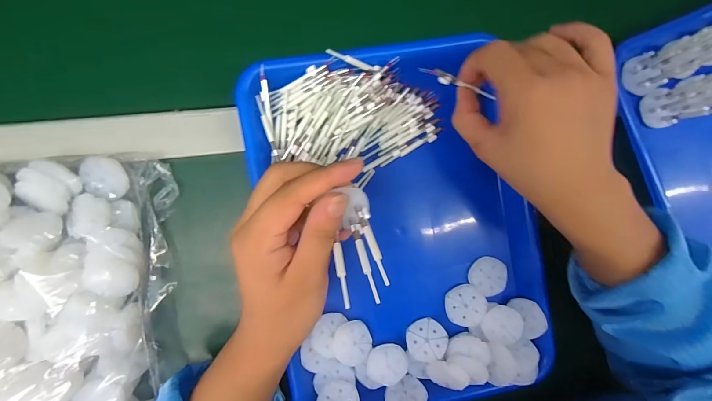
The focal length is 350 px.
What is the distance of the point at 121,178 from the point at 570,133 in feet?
1.17

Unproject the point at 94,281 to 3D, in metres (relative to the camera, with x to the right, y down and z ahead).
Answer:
(-0.214, 0.066, 0.294)

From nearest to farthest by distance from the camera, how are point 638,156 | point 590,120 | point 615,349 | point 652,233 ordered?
point 590,120 → point 652,233 → point 615,349 → point 638,156

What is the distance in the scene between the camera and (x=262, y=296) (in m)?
0.23

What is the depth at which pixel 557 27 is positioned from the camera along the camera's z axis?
10.39 inches

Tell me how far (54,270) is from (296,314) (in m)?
0.20

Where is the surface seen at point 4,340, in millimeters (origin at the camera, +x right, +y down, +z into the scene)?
(-273, 109, 281)

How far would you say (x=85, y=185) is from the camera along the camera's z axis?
1.004 ft

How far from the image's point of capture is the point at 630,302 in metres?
0.26

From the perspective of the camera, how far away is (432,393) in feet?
1.04

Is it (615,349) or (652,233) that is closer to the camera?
(652,233)

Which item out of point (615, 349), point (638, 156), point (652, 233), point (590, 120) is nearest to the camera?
point (590, 120)

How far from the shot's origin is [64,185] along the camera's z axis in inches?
11.64

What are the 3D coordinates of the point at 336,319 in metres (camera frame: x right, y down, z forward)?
(-0.017, 0.110, 0.321)

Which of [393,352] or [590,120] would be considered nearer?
[590,120]

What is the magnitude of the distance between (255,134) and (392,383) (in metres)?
0.26

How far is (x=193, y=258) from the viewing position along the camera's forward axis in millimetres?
337

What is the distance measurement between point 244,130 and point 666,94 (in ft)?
1.31

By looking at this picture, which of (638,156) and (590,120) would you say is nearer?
(590,120)

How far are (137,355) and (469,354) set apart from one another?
28.8 cm

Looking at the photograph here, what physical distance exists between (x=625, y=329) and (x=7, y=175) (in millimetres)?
526

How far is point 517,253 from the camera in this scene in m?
0.34

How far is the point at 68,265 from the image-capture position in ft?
0.94
